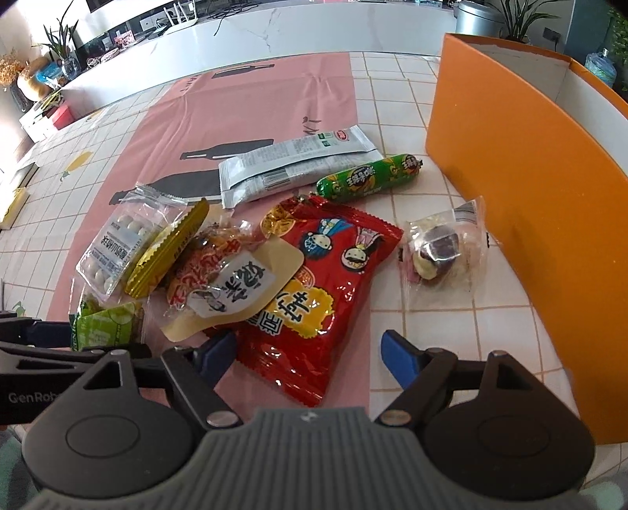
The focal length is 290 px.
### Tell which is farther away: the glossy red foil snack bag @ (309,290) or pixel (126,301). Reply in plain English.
Of the glossy red foil snack bag @ (309,290) and pixel (126,301), the camera is farther from pixel (126,301).

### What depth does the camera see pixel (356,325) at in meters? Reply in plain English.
Judging by eye, pixel (356,325) is 0.173 meters from the camera.

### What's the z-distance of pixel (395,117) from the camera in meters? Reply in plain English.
Pixel (395,117) appears at a camera distance of 0.272 meters.

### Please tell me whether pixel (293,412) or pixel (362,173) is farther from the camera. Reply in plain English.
Between pixel (293,412) and pixel (362,173), the one lying at greater depth is pixel (362,173).

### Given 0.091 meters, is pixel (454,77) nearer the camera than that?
No

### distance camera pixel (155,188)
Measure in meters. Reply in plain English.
The camera sees pixel (155,188) at a depth of 0.256 meters.

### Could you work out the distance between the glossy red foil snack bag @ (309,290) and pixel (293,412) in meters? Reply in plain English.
The distance separating the glossy red foil snack bag @ (309,290) and pixel (293,412) is roughly 0.105 meters.

